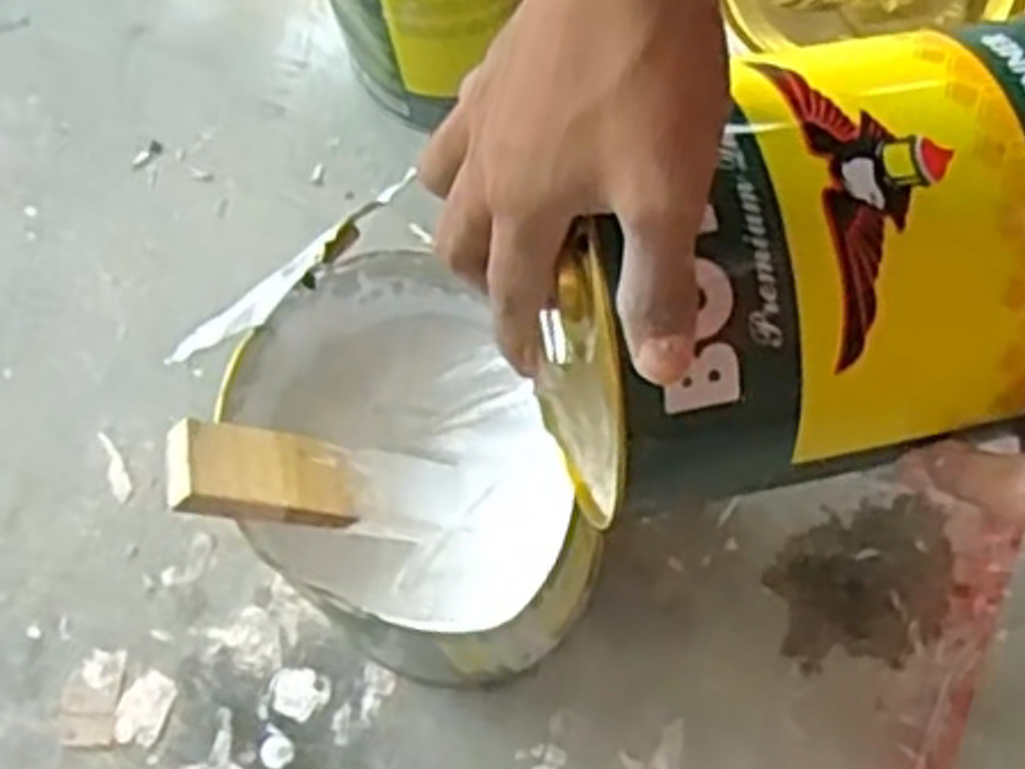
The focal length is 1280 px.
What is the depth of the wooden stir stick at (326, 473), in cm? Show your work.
Edge pixels: (165, 456), (486, 497)
Physical span ≈ 14.2 cm
Span in pixels = √((486 - 165)² + (497 - 456)²) = 324 px
Depth = focal length · physical span / span in pixels = 1280 · 14.2 / 324 = 56.1 cm
